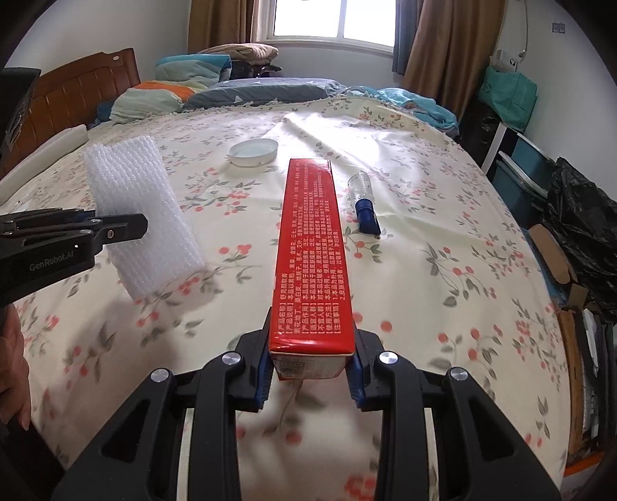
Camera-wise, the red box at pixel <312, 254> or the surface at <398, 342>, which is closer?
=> The red box at pixel <312, 254>
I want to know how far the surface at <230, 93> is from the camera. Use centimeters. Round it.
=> 73 cm
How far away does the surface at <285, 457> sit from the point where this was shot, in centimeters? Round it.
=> 11 cm
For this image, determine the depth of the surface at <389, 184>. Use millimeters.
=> 333 mm
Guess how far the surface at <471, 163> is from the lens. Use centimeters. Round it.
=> 51 cm
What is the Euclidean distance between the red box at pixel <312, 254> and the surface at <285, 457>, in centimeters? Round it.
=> 12 cm
